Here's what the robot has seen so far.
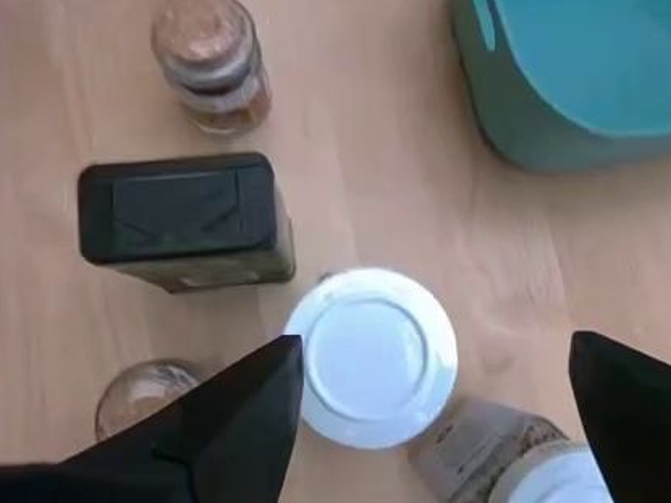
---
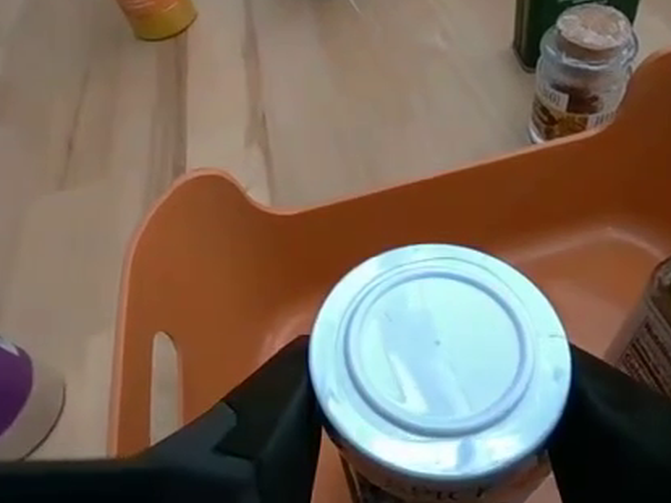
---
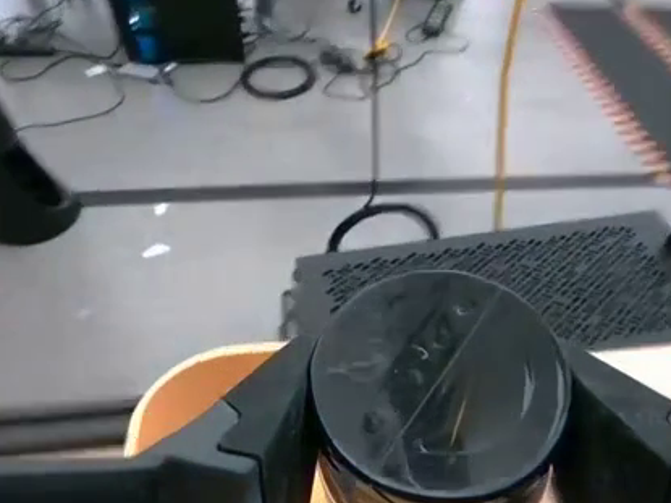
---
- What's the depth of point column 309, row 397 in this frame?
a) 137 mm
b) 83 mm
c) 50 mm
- b)
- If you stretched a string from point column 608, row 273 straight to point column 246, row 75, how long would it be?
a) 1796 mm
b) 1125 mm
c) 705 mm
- a)
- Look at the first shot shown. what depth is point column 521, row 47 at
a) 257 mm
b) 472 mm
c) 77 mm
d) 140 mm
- a)
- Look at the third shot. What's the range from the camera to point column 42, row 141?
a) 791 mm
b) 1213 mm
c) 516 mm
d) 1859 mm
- d)
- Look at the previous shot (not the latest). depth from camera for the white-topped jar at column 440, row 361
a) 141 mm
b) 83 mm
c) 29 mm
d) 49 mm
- b)
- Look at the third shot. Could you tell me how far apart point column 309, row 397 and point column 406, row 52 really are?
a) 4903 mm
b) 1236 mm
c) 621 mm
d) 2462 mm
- d)
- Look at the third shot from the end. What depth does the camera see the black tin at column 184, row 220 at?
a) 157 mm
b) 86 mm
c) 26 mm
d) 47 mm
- a)
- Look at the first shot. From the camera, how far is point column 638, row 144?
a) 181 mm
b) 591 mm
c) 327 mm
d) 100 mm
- a)
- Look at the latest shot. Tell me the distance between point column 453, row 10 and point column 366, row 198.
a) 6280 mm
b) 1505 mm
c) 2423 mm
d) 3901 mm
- b)
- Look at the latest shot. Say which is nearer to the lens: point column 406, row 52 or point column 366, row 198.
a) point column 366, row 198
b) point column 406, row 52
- a)
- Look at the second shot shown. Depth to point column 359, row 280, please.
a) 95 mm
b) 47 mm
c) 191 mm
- a)
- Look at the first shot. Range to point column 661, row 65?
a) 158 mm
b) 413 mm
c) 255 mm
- c)
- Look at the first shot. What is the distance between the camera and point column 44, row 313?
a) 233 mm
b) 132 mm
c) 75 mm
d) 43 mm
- a)
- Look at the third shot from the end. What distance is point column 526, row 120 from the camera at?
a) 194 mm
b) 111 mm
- a)
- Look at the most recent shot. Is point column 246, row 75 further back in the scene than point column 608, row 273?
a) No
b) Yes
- b)
